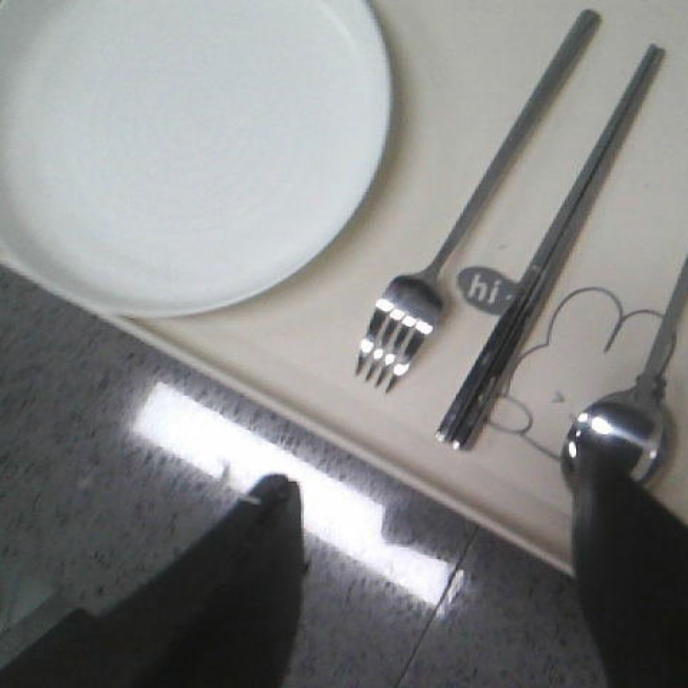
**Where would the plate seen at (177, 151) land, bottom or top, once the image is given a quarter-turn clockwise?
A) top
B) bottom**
A

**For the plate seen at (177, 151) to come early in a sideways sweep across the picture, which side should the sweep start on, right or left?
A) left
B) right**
A

